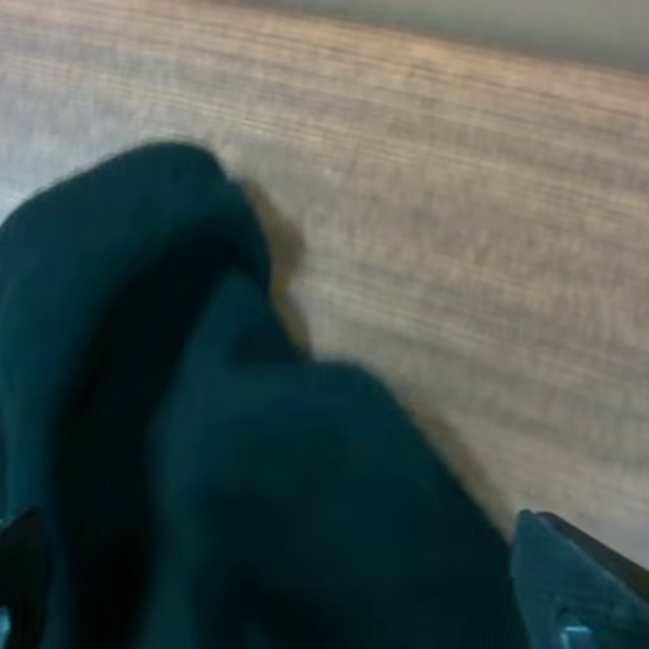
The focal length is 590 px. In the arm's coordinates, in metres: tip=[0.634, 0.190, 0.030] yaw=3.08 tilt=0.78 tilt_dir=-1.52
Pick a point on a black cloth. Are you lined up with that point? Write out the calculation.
Black cloth: at (92, 388)
Going straight down, the gripper lands at: (310, 536)
Gap right in the image ≈ -0.049 m
Gap up in the image ≈ 0.032 m
Image right, in the arm's axes = (cos(yaw), sin(yaw)) = (cos(3.08), sin(3.08)) = (-0.998, 0.062)
Image up, in the arm's axes = (-sin(yaw), cos(yaw)) = (-0.062, -0.998)
Move = gap right * image right + gap up * image up = -0.049 * (-0.998, 0.062) + 0.032 * (-0.062, -0.998) = (0.047, -0.035) m
New position = tip + move = (0.634, 0.190) + (0.047, -0.035) = (0.681, 0.155) m
Distance to move = sqrt(0.047^2 + (-0.035)^2) = 0.059 m
Lined up (within 0.02 m)? 0.059 >= 0.02, so no
